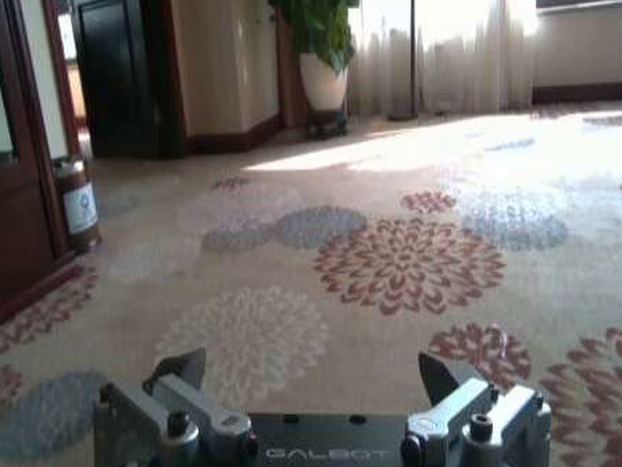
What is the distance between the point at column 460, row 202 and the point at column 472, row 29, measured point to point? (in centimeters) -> approx. 170 cm
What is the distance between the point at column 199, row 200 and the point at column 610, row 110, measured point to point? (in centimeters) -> approx. 247 cm
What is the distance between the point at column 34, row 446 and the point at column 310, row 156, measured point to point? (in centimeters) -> approx. 191 cm
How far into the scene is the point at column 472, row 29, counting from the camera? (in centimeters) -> approx. 307 cm
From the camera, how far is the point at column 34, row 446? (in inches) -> approx. 35 in
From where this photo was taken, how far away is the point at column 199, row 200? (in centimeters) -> approx. 210 cm
